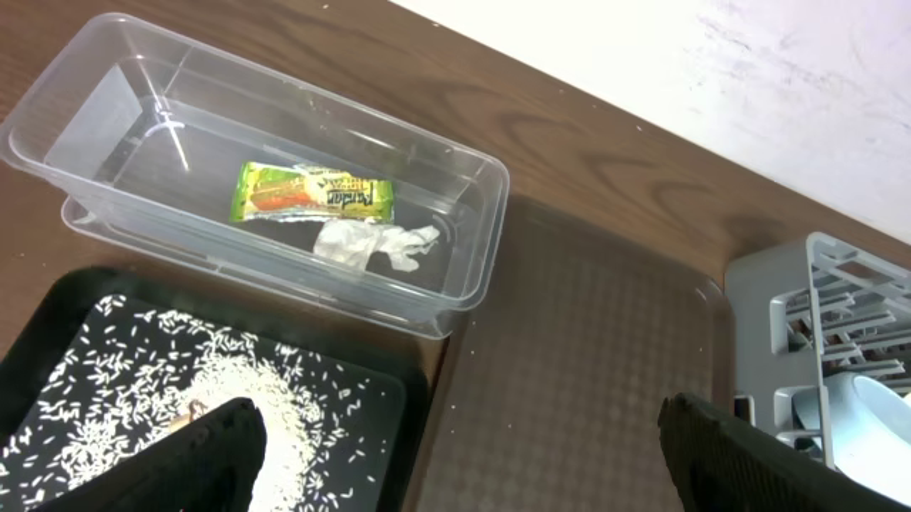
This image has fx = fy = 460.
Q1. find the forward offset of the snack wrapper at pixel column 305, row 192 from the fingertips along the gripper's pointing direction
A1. 12.6 inches

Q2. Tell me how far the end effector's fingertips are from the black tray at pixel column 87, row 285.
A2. 14.7 inches

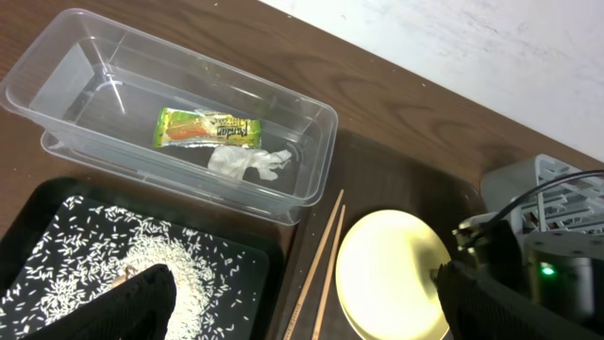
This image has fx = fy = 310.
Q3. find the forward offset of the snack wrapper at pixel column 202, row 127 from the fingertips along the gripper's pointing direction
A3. 12.6 inches

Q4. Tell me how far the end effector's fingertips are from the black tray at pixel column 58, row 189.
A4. 14.7 inches

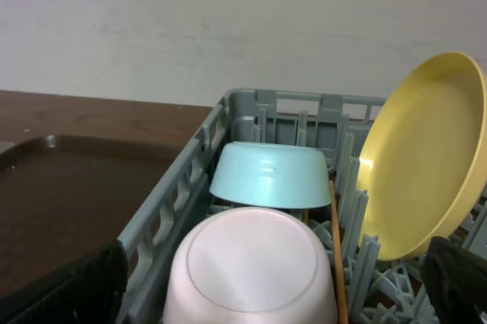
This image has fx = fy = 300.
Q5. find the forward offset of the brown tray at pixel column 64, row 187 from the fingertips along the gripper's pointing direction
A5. 10.2 inches

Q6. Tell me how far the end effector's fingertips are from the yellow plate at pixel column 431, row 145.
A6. 8.9 inches

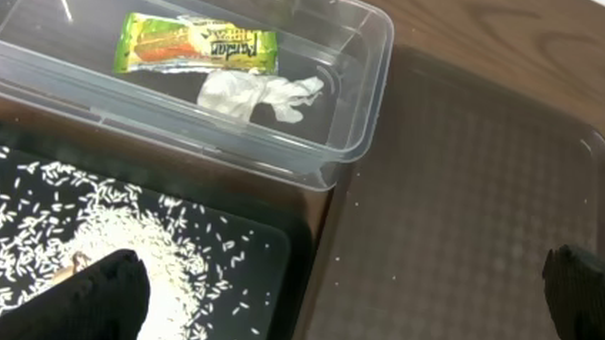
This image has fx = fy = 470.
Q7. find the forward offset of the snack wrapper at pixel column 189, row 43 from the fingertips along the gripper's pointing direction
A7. 12.6 inches

